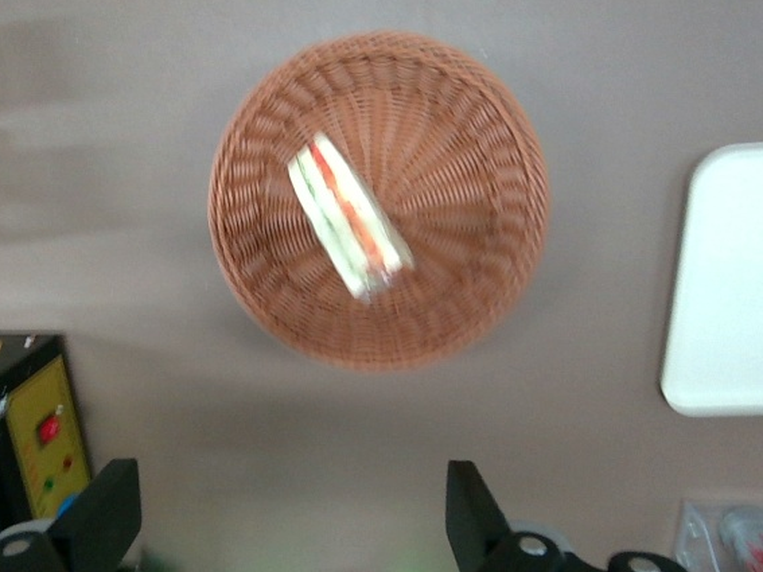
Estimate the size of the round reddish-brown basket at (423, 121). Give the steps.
Real size ≈ 29.0 cm
Edge pixels: (214, 243), (543, 160)
Apparent size = √((543 - 214)² + (243 - 160)²) = 339 px
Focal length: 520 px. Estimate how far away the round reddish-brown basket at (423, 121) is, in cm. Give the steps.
Distance from the camera = focal length × real size / apparent size = 520 × 29.0 / 339 = 44.5 cm
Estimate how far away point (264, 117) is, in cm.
44.6
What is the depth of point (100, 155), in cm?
50.8
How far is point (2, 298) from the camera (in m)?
0.565
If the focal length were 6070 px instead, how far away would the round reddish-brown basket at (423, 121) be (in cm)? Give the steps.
Distance from the camera = focal length × real size / apparent size = 6070 × 29.0 / 339 = 519.3 cm
